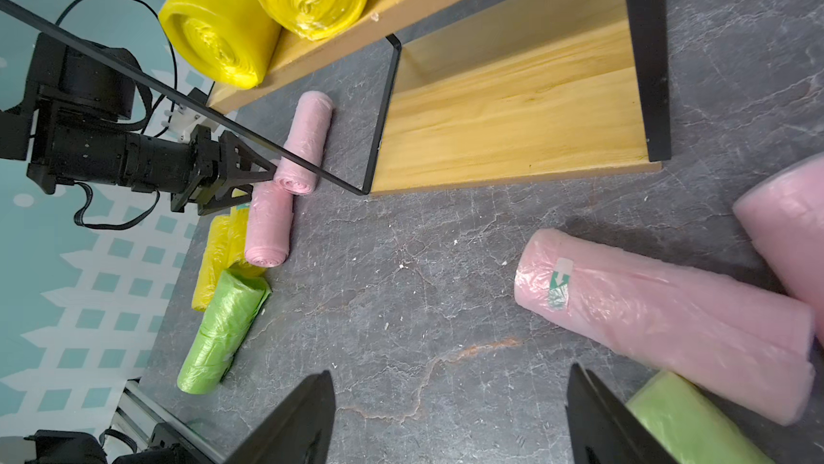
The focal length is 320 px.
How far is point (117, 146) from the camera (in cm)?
33.2
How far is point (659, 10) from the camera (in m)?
0.119
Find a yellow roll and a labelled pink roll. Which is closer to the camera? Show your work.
Yellow roll: pixel (220, 30), depth ~ 16.7 cm
Labelled pink roll: pixel (728, 334), depth ~ 14.1 cm
Depths: 14.1 < 16.7
Answer: labelled pink roll
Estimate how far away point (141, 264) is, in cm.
62.5
